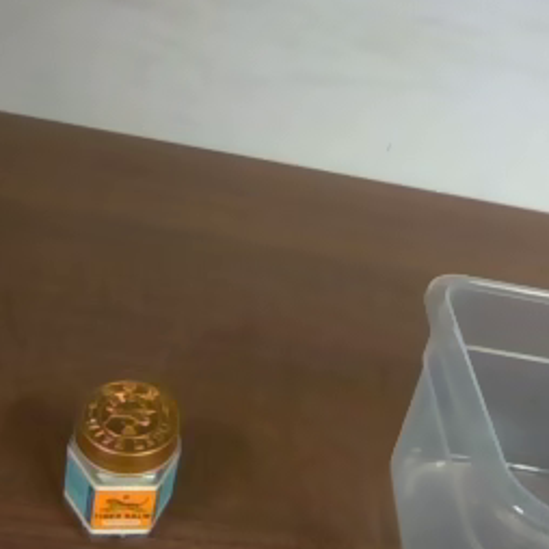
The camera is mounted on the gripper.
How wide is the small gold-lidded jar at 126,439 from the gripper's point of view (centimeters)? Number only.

4.1

